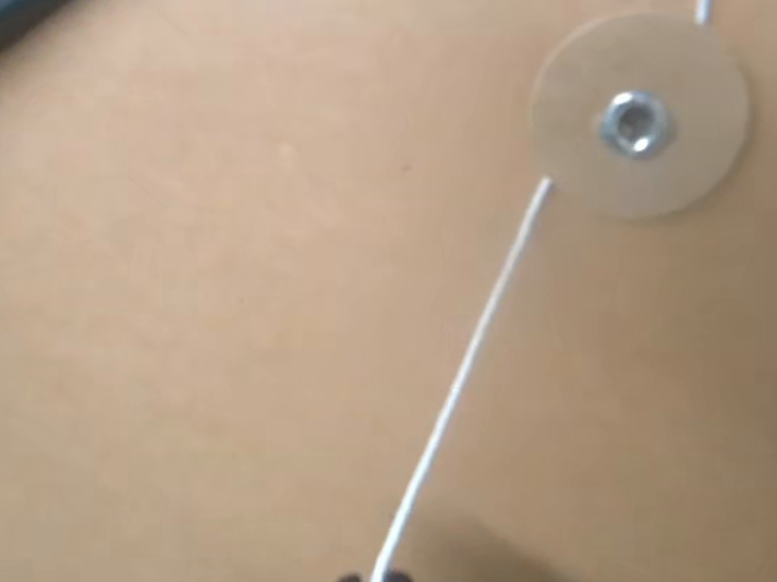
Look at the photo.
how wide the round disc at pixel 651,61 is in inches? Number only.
0.9
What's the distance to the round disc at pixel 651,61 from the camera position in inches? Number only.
3.1
